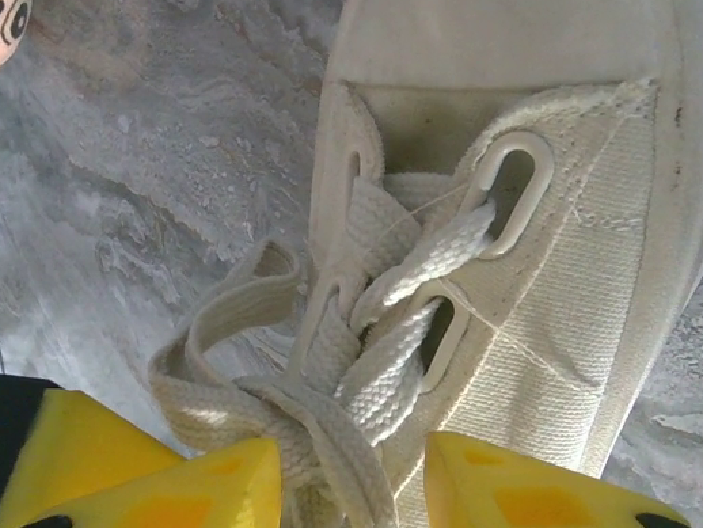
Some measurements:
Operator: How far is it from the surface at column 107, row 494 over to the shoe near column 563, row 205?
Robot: about 83 mm
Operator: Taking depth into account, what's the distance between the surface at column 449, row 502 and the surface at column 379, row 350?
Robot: about 35 mm
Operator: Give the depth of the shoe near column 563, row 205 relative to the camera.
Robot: about 90 mm
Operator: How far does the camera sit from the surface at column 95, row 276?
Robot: about 365 mm
